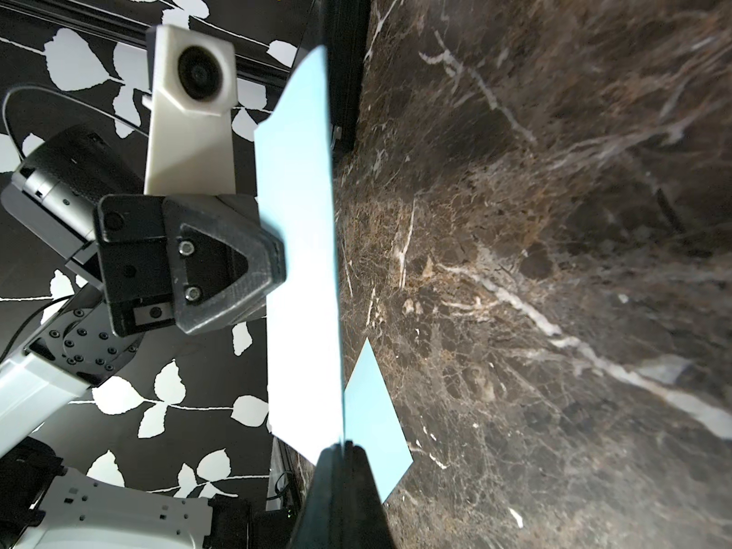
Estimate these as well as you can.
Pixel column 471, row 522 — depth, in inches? The camera is 6.8 inches from pixel column 471, row 522.
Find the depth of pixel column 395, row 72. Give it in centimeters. Around 31.9 centimeters.
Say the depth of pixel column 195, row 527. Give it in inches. Pixel column 195, row 527 sits about 15.1 inches away.
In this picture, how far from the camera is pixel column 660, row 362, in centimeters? Looks like 11.2 centimeters.
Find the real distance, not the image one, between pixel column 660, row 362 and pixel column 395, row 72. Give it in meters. Close to 0.308 meters.
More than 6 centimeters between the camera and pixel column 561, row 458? yes
